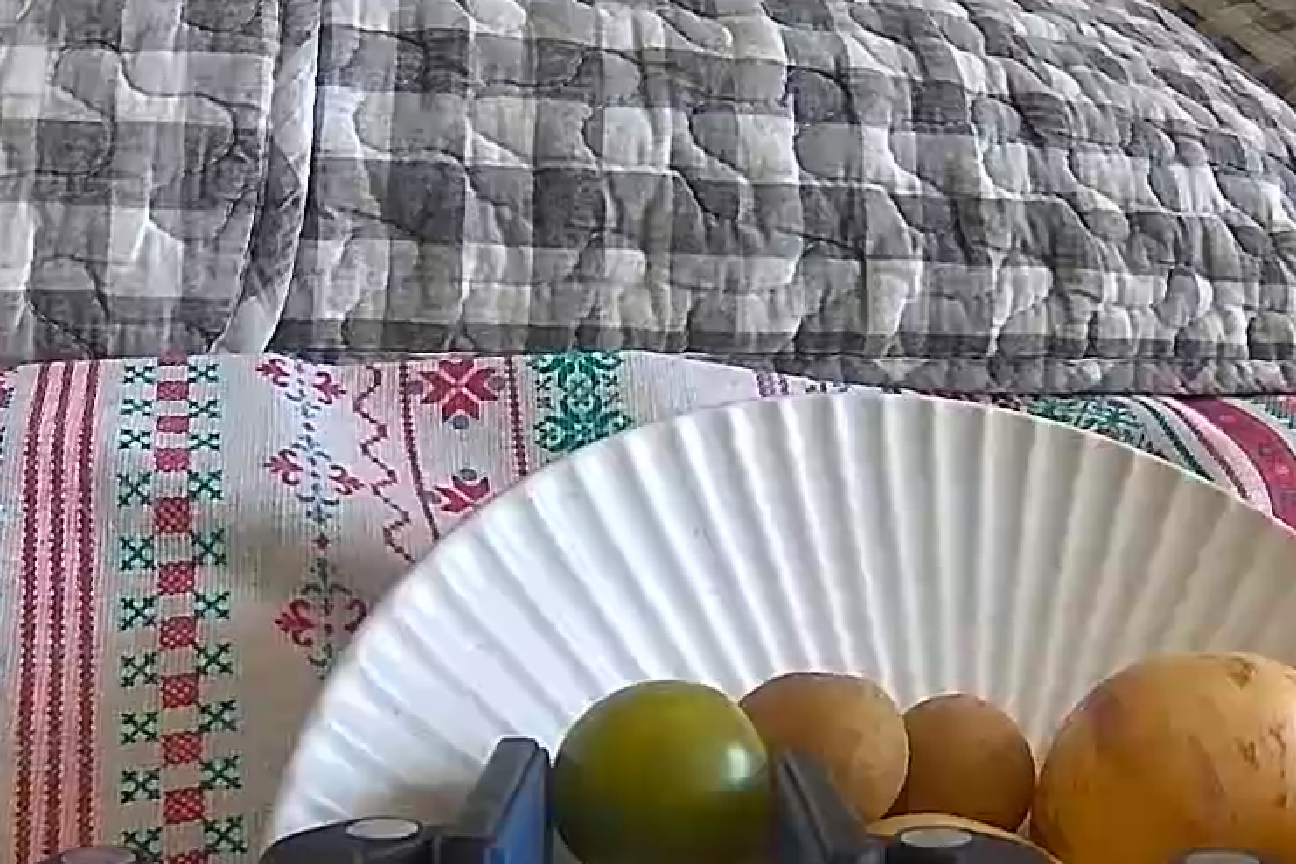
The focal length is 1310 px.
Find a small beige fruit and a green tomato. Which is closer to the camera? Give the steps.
Small beige fruit: at (808, 703), depth ≈ 17.8 cm
Green tomato: at (663, 798), depth ≈ 14.2 cm
Depths: 14.2 < 17.8
Closer to the camera: green tomato
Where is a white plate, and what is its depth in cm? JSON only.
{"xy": [917, 546], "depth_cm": 21.7}
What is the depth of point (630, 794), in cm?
14.3
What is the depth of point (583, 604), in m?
0.19
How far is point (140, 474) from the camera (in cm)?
21.4
